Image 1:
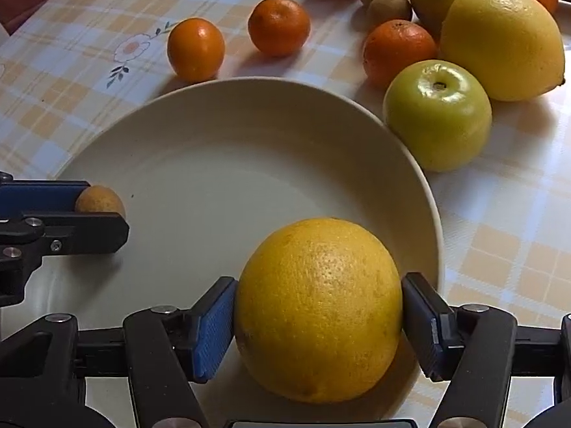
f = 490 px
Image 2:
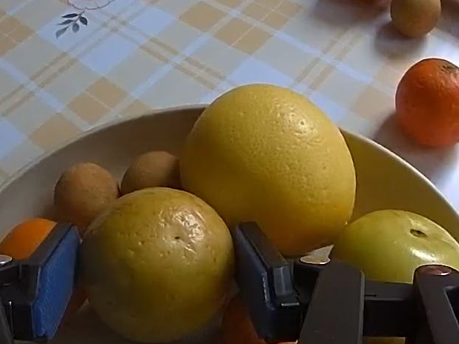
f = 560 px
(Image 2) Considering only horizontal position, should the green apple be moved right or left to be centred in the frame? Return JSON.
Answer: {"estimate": "left"}
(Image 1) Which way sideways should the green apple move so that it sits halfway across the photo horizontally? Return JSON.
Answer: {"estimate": "left"}
